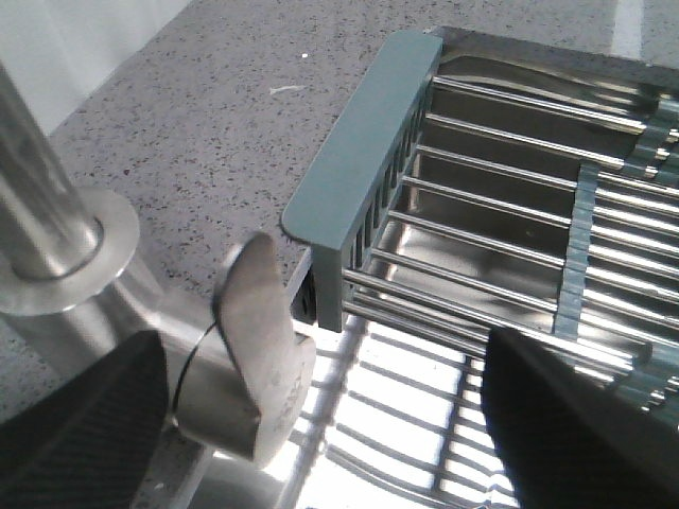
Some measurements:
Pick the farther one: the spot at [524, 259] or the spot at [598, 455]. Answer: The spot at [524, 259] sits farther back.
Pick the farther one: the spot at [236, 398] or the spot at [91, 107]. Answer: The spot at [91, 107] sits farther back.
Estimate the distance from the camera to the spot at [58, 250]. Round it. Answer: 13 cm or so.
